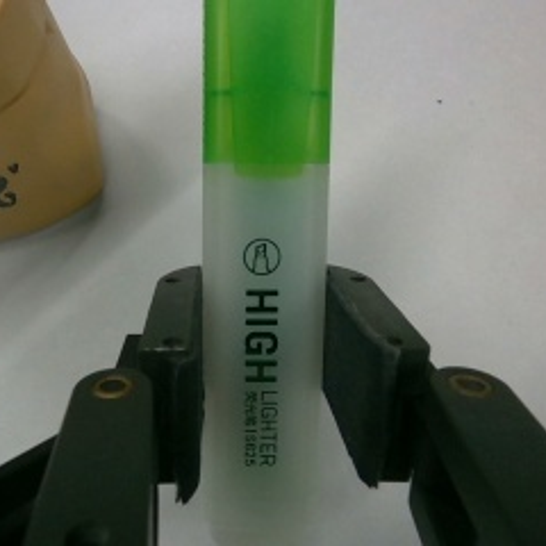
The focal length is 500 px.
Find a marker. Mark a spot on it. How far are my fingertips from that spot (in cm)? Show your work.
Where the fingertips would meet: at (262, 306), depth ≈ 11.4 cm
Marker: at (269, 37), depth ≈ 7.6 cm
Ahead = object depth - fingertip depth = 7.6 - 11.4 = -3.8 cm
Right of the fingertips ≈ -0.2 cm
Down from the fingertips ≈ -4.4 cm
Total distance = sqrt(ahead^2 + right^2 + down^2) = sqrt((-3.8)^2 + (-0.2)^2 + (-4.4)^2) = 5.8 cm
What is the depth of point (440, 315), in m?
0.154
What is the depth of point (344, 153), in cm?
17.6
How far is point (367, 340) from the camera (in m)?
0.076
